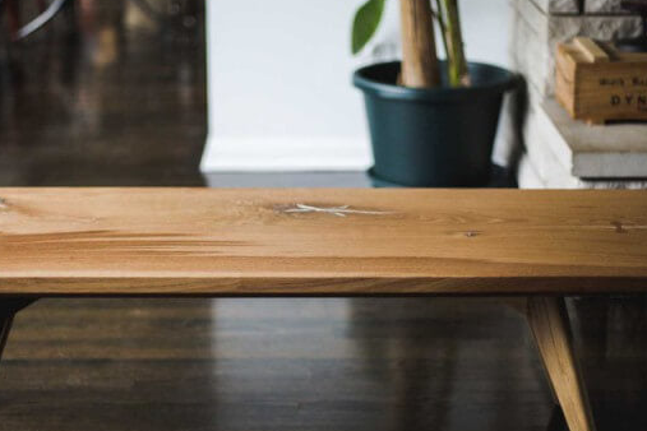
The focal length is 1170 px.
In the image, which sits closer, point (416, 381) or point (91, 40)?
point (416, 381)

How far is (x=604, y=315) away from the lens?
247cm

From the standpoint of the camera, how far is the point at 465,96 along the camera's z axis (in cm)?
297

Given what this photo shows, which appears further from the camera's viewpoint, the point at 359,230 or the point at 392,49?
the point at 392,49

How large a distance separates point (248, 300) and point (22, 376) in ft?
1.90

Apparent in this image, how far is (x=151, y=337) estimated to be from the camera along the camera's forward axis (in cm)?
236

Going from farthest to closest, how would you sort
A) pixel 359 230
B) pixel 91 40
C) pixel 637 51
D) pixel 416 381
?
pixel 91 40 > pixel 637 51 > pixel 416 381 > pixel 359 230

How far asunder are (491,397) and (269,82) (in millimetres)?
1633

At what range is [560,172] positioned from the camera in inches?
103

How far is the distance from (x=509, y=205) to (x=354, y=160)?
1.66 metres

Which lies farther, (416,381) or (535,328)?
(416,381)

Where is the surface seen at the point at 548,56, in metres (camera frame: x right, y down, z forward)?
(0.53, -0.38, 2.82)

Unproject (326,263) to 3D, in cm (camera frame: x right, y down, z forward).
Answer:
(0, 7, 162)

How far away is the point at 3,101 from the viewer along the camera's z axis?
4374 mm

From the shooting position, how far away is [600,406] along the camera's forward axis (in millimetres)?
2066

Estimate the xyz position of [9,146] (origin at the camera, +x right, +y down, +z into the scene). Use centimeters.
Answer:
(-102, -23, 378)

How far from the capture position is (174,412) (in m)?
2.04

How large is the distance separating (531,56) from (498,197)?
3.85 ft

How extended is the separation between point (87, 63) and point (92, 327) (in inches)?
110

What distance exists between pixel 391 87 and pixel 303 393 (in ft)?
3.58

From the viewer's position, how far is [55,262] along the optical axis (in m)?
1.61

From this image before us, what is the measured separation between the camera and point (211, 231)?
177 centimetres

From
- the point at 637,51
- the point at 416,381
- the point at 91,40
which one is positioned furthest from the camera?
the point at 91,40
